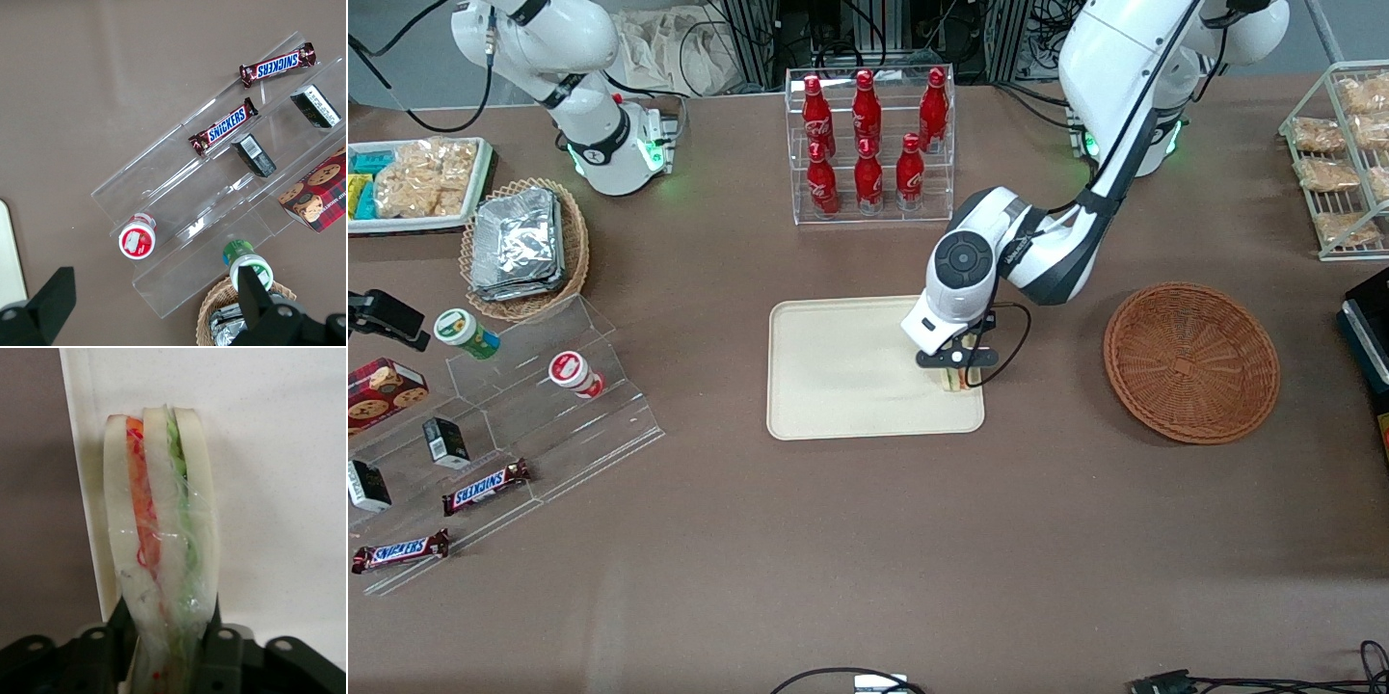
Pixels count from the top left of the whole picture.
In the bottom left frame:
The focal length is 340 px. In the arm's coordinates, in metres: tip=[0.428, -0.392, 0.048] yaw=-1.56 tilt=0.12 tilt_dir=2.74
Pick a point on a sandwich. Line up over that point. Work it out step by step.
Sandwich: pixel (160, 529)
Going straight down, the gripper lands at: (171, 608)
Offset right in the image: about -0.001 m
Offset up in the image: about 0.045 m
Image right, in the arm's axes = (cos(yaw), sin(yaw)) = (cos(-1.56), sin(-1.56)) = (0.011, -1.000)
Image up, in the arm's axes = (-sin(yaw), cos(yaw)) = (1.000, 0.011)
Move = offset right * image right + offset up * image up = -0.001 * (0.011, -1.000) + 0.045 * (1.000, 0.011) = (0.045, 0.001) m
Goal = tip + move = (0.428, -0.392) + (0.045, 0.001) = (0.473, -0.391) m
Distance to move = sqrt(0.045^2 + 0.001^2) = 0.045 m
Lined up before moving (within 0.02 m)? 0.045 >= 0.02, so no
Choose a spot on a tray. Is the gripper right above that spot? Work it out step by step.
Tray: pixel (335, 460)
Going straight down, the gripper lands at: (171, 608)
Offset right in the image: about 0.088 m
Offset up in the image: about 0.063 m
Image right, in the arm's axes = (cos(yaw), sin(yaw)) = (cos(-1.56), sin(-1.56)) = (0.011, -1.000)
Image up, in the arm's axes = (-sin(yaw), cos(yaw)) = (1.000, 0.011)
Move = offset right * image right + offset up * image up = 0.088 * (0.011, -1.000) + 0.063 * (1.000, 0.011) = (0.064, -0.087) m
Goal = tip + move = (0.428, -0.392) + (0.064, -0.087) = (0.492, -0.479) m
Distance to move = sqrt(0.064^2 + (-0.087)^2) = 0.108 m
Lined up (within 0.02 m)? 0.108 >= 0.02, so no
